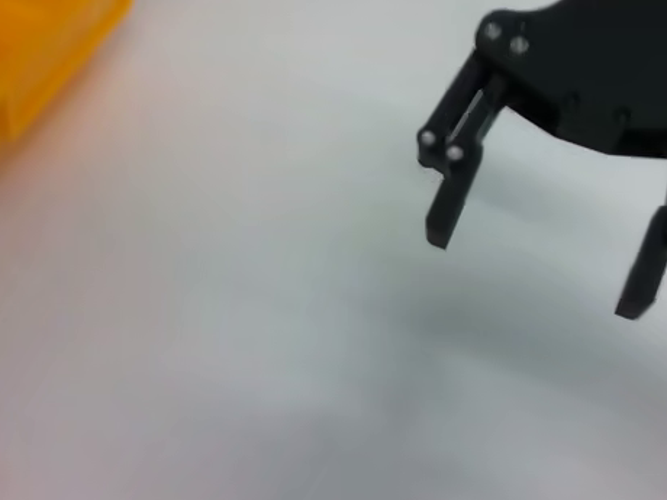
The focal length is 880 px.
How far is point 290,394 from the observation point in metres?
0.353

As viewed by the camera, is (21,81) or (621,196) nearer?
(21,81)

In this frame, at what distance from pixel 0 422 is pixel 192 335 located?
0.078 m

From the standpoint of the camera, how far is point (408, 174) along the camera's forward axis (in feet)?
1.481

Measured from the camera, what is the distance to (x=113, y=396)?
13.08 inches

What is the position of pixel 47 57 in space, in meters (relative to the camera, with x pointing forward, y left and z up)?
(0.361, 0.116, 0.078)

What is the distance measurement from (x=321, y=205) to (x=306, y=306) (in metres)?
0.061

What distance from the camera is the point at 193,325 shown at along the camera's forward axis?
0.361 metres

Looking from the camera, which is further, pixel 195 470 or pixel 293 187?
pixel 293 187

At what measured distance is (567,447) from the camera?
0.373m

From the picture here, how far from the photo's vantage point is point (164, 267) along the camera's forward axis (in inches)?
14.75

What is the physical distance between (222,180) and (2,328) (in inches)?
4.83

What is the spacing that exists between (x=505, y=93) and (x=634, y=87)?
40 millimetres

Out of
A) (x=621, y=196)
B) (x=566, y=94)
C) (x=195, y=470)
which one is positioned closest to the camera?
(x=566, y=94)

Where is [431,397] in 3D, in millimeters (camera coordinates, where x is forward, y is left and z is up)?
(370, -41, -62)

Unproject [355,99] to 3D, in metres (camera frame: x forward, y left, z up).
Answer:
(0.477, -0.012, 0.082)

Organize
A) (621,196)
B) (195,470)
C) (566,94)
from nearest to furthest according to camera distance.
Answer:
(566,94) < (195,470) < (621,196)

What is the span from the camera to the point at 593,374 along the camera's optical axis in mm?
401

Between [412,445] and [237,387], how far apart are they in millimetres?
73

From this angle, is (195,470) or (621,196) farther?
(621,196)

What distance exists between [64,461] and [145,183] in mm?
137

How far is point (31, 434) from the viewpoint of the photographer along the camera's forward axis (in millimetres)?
316

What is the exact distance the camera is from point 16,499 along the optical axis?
30.0cm
